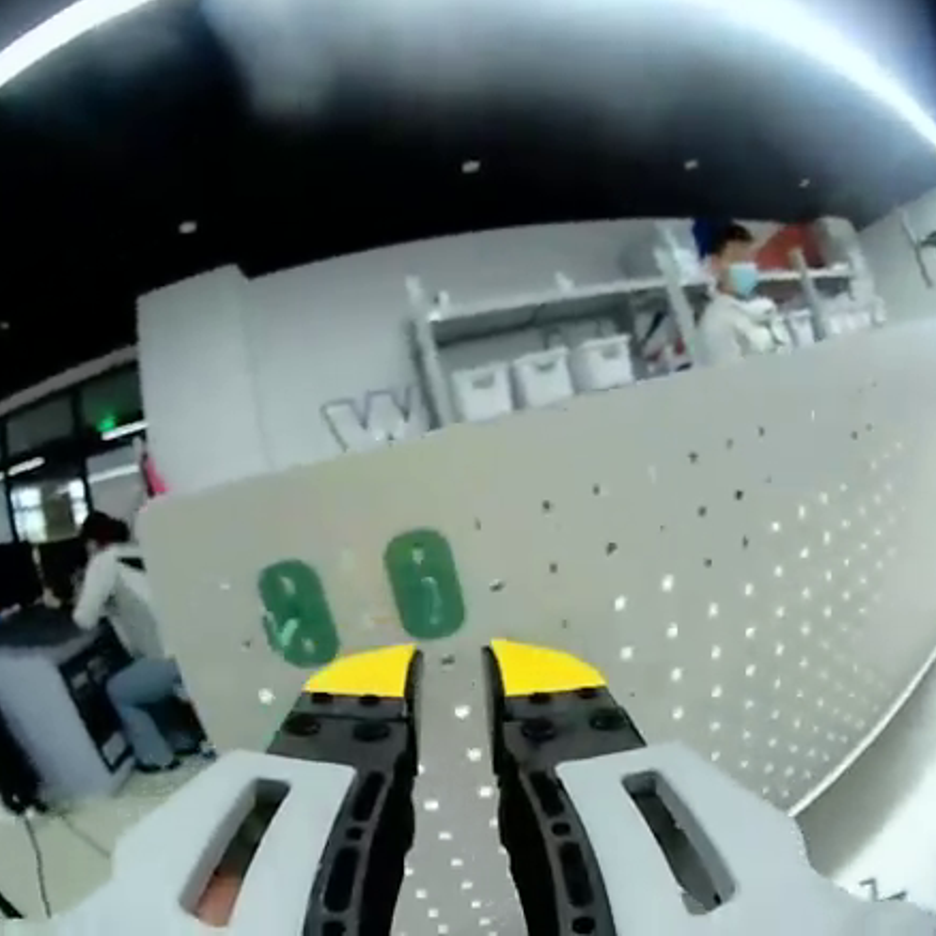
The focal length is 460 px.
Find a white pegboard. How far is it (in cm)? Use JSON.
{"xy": [734, 535], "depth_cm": 18.5}
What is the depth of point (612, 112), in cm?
187.3
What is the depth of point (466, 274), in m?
2.875
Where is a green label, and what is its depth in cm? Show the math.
Pixel: (426, 588)
Endpoints: (394, 592), (456, 576)
Size in the image = √((456 - 394)² + (592 - 576)²) = 64 px
True size ≈ 2.4 cm
Distance = focal length × true size / size in the image = 460 × 2.4 / 64 = 17.2 cm
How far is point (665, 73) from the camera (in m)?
1.565
